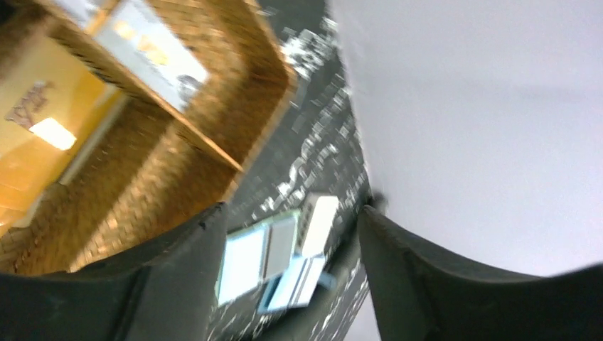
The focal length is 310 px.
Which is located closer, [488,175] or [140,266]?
[140,266]

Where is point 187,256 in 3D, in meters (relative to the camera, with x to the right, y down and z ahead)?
(-0.033, 0.025, 0.094)

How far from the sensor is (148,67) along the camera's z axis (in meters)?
0.24

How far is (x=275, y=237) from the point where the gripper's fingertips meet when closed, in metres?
0.30

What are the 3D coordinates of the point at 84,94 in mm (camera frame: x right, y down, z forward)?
(-142, -53, 204)

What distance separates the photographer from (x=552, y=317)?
0.04 m

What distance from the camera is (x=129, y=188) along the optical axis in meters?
0.20

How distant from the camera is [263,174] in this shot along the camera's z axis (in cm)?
39.4

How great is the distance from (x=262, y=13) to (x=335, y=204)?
1.090 feet

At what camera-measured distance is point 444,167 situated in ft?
1.70

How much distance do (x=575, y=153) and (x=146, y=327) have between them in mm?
471

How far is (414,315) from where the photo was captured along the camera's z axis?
7.8 centimetres

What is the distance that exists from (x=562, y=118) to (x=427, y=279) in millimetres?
387

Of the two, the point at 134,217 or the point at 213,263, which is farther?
the point at 134,217

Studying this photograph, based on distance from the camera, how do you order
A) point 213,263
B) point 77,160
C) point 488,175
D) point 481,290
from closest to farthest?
point 481,290 → point 213,263 → point 77,160 → point 488,175

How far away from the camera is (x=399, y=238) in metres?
0.10

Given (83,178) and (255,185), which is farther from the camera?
(255,185)

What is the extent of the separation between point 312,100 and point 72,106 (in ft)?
0.95

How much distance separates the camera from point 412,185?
0.61 metres

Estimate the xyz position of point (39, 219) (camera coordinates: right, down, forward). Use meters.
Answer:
(-0.176, 0.031, 0.208)

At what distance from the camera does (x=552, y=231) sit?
1.581 feet

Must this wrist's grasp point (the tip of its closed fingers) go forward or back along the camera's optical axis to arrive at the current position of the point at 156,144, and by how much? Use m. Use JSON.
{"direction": "forward", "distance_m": 0.056}

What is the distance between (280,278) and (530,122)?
1.317 feet

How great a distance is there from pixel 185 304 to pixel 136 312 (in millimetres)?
30

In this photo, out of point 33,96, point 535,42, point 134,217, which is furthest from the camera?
point 535,42

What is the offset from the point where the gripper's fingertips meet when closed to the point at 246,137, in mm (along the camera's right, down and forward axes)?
(-43, -51, 134)

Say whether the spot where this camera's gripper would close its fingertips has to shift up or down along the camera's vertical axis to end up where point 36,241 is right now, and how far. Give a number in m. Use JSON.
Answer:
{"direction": "down", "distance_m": 0.030}
